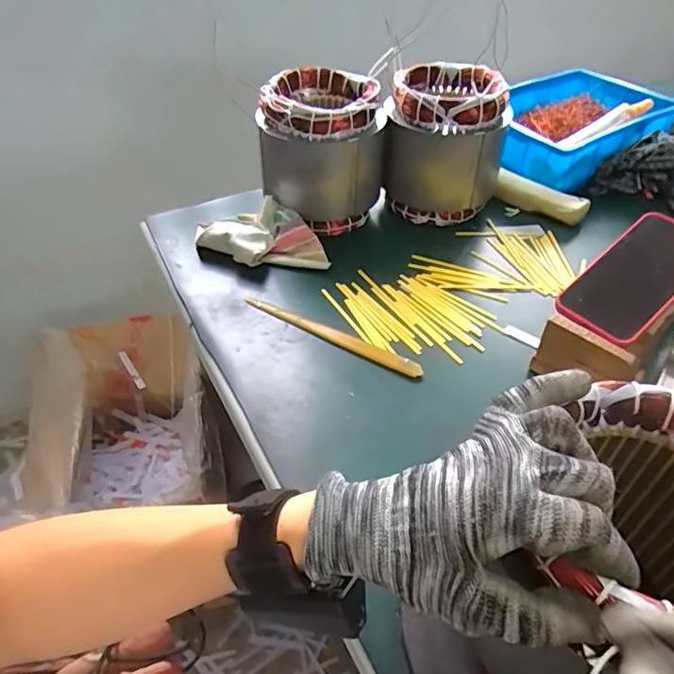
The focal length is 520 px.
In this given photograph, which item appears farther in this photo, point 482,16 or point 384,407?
point 482,16

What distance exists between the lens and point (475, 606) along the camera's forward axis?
21.8cm

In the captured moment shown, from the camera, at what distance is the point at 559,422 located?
237 millimetres

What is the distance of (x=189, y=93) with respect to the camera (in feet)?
4.12

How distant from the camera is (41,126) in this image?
1224 millimetres

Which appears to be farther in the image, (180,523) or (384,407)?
(384,407)

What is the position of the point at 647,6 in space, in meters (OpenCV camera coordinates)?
(0.822, -0.877, 1.387)

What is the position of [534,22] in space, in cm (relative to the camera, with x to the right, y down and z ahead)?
(50.6, -80.5, 133.9)

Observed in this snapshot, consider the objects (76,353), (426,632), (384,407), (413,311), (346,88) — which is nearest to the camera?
(426,632)

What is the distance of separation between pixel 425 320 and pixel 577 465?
1.155 ft

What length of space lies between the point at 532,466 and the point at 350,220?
48.7cm

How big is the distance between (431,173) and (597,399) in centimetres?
44.7

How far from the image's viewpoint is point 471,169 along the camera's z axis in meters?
0.65

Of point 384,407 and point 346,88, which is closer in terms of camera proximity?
point 384,407

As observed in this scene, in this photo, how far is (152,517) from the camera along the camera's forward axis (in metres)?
0.30

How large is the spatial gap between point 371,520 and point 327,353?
0.973ft

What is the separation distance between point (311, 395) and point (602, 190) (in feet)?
1.78

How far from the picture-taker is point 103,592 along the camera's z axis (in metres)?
0.27

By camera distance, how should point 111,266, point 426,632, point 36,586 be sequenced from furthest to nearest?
point 111,266
point 426,632
point 36,586

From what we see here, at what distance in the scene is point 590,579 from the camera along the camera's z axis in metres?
0.22

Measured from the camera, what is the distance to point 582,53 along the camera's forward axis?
4.763 feet

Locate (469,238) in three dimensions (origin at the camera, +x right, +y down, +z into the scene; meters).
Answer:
(0.173, -0.129, 0.684)

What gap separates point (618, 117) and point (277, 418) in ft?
2.18
